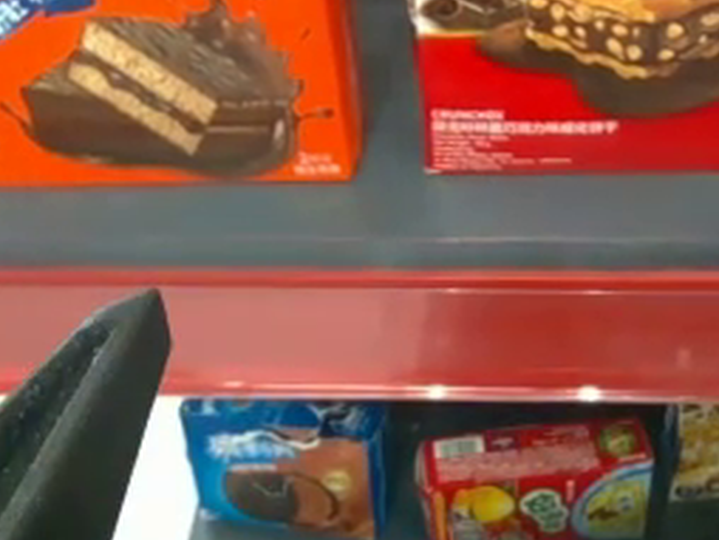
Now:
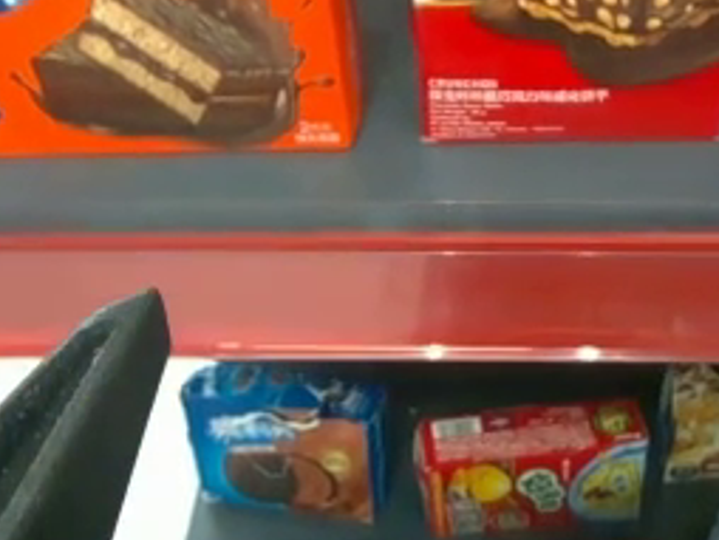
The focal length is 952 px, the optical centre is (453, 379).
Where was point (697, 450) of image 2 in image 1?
[702, 470]
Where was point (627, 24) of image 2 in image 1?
[637, 55]
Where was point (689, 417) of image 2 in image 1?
[694, 436]
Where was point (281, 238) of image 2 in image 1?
[279, 275]
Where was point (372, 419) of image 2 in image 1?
[373, 438]
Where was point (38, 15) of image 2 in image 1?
[27, 45]
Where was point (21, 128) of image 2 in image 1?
[10, 158]
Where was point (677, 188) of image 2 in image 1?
[689, 223]
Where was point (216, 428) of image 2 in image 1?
[215, 446]
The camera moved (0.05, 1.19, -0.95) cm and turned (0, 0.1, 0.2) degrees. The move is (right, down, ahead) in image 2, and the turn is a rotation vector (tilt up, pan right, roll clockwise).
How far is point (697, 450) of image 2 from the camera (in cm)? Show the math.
Match in image 1: (702, 470)
Lens distortion: small
With the camera's turn undone = (702, 470) rotated by (0, -0.1, -0.2) degrees = (701, 469)
Shift in y = 469 - 450 = 19 px
Pixels from centre = 469 - 379 = 90 px
Depth = (focal length · move down - pixels from centre · move ahead) / shift = (952 · 1.19 - 90 · (-0.95)) / 19 = (1132.88 - (-85.5)) / 19 = 1218.38 / 19 = 64.1 cm
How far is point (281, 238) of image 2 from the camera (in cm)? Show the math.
Match in image 1: (279, 275)
Lens distortion: small
With the camera's turn undone = (279, 275) rotated by (0, -0.1, -0.2) degrees = (277, 276)
Shift in y = 276 - 238 = 38 px
Pixels from centre = 276 - 379 = -103 px
Depth = (focal length · move down - pixels from centre · move ahead) / shift = (952 · 1.19 - (-103) · (-0.95)) / 38 = (1132.88 - 97.85) / 38 = 1035.03 / 38 = 27.2 cm
